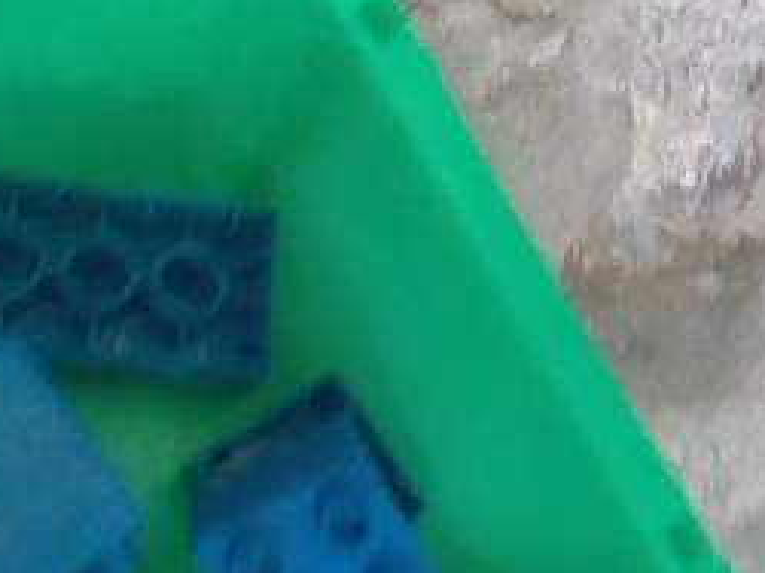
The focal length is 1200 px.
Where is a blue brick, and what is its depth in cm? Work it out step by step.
Pixel: (117, 281)
Opposite edges: (84, 369), (104, 193)
Size in pixels = √((104 − 84)² + (369 − 193)²) = 177 px
True size ≈ 3.2 cm
Depth = focal length × true size / size in pixels = 1200 × 3.2 / 177 = 21.7 cm
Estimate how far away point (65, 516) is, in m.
0.187
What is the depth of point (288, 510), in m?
0.186
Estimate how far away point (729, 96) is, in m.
0.298
